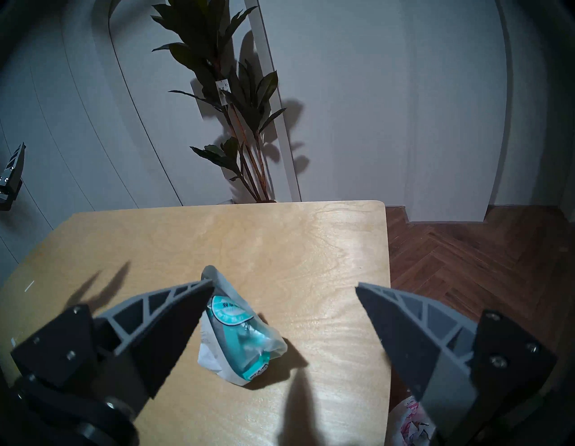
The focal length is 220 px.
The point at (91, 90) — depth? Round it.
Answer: approx. 145 cm
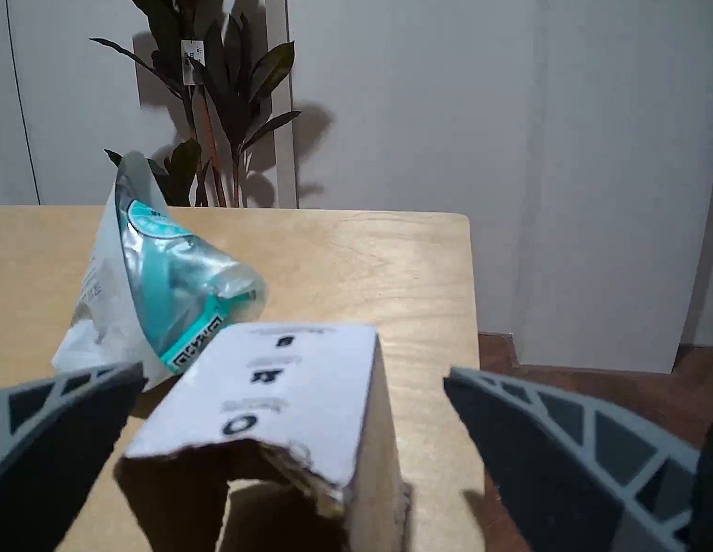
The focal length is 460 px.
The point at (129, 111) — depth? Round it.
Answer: approx. 165 cm
